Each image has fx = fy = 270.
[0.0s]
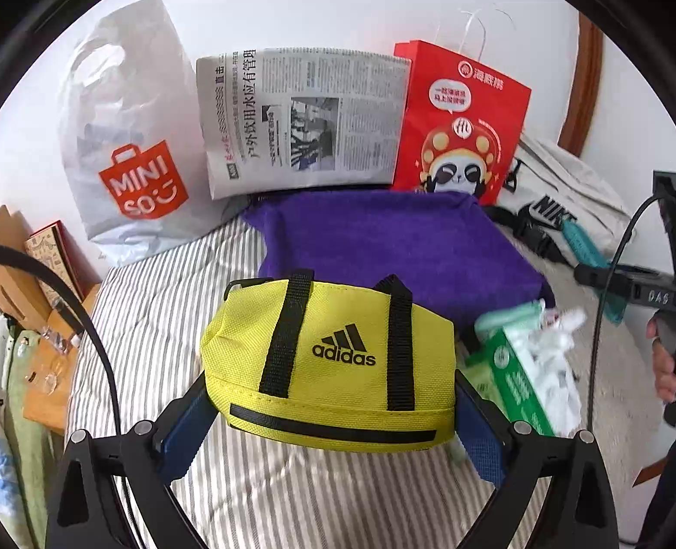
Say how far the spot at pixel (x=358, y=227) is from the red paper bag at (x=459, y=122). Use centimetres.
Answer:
23.9 cm
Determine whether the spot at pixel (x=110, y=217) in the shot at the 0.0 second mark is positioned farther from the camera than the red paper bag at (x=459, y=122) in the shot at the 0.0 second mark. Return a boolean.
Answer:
false
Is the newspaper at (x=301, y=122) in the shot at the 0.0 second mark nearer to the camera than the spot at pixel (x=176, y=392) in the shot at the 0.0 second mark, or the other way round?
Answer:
the spot at pixel (x=176, y=392) in the shot at the 0.0 second mark
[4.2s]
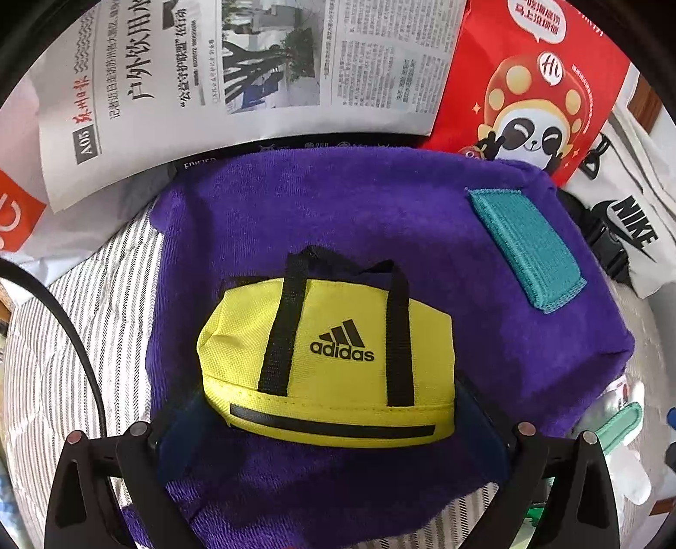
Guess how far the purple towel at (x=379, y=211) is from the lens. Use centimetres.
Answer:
18.5 cm
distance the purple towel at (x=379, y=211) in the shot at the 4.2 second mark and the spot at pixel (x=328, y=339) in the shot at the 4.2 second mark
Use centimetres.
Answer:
11.5 cm
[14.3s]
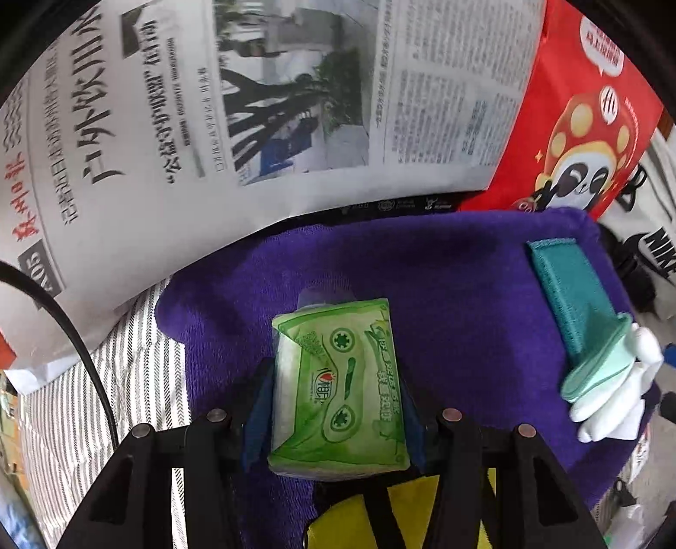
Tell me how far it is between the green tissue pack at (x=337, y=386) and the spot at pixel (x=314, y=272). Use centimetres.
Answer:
6.0 cm
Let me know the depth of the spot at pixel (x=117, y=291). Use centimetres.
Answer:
7.3 cm
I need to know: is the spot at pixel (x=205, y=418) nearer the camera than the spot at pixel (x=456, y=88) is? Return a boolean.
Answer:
true
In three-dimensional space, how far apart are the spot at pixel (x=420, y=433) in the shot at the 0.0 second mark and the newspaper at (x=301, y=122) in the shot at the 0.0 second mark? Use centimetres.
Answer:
34.3 cm
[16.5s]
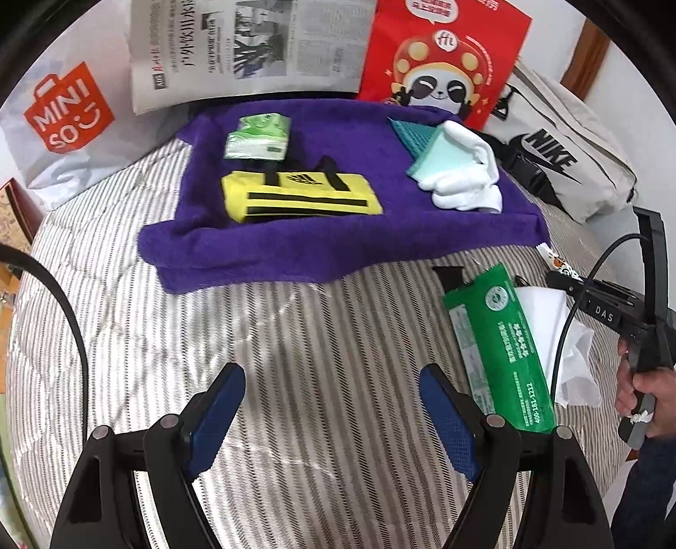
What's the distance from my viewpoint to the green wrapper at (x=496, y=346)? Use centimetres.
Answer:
14.6 cm
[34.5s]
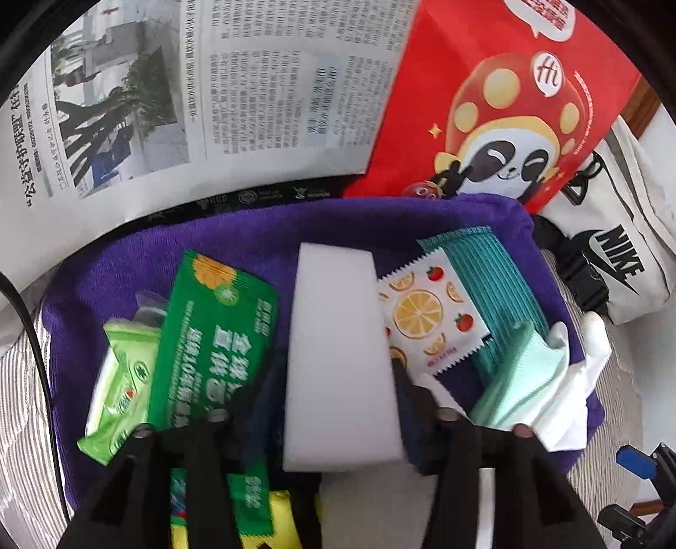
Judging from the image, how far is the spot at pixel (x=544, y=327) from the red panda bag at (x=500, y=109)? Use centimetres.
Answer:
15.4 cm
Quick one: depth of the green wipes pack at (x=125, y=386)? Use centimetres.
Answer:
7.6 cm
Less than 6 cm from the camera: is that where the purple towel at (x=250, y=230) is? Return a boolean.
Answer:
false
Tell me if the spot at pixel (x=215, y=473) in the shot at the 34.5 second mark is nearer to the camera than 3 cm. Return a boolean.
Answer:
false
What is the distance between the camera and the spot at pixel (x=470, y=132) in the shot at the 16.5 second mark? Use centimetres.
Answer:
20.7 cm
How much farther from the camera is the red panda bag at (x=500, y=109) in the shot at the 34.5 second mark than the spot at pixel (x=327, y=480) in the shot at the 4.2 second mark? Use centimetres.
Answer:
2.5 cm
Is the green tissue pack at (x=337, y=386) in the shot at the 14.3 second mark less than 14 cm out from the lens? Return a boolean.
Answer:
true
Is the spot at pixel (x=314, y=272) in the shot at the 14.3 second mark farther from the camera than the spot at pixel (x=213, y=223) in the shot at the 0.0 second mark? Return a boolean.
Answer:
false
